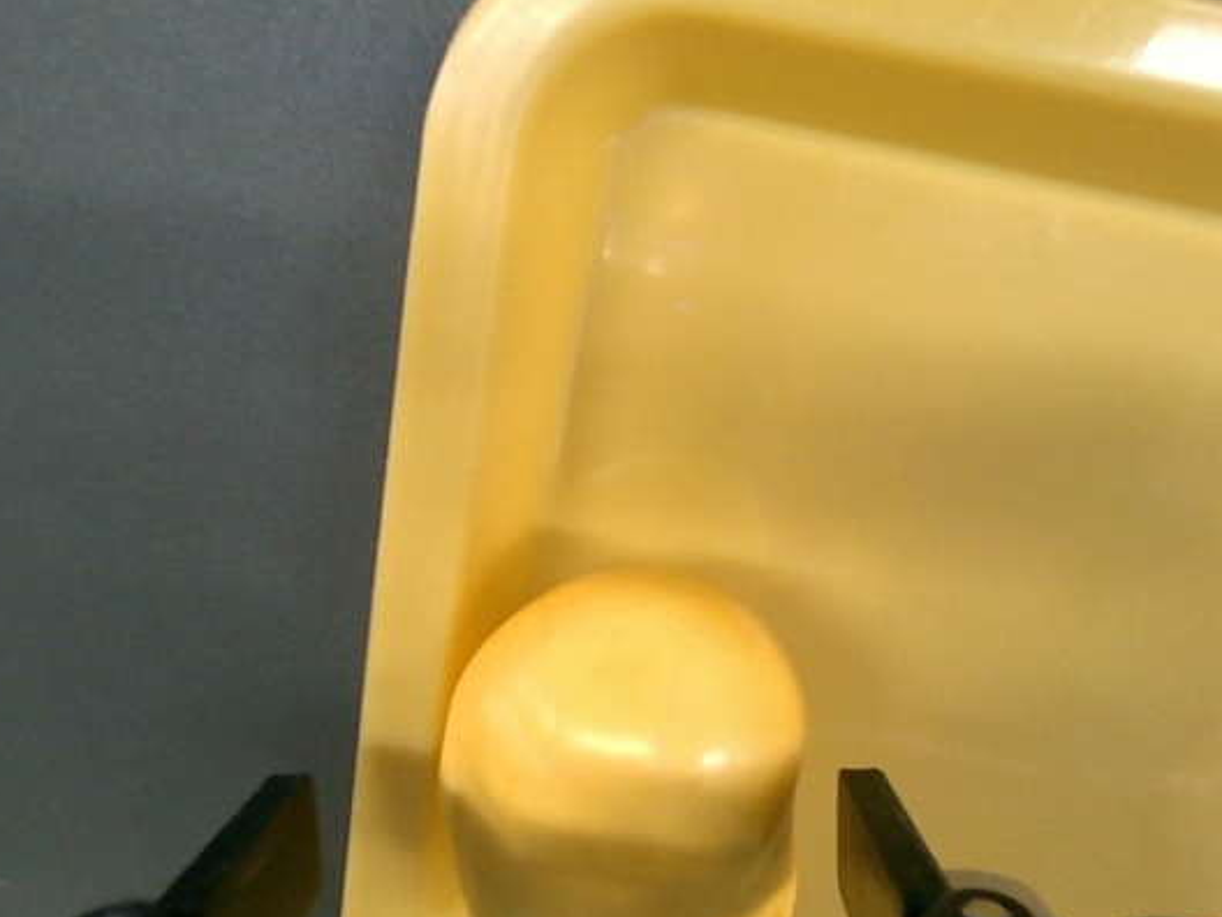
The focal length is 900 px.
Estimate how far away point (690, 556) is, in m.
0.174
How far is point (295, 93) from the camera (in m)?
0.156
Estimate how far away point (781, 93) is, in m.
0.143
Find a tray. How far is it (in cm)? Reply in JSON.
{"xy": [436, 390], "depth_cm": 14.2}
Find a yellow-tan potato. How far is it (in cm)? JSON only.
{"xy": [623, 816], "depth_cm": 13.8}
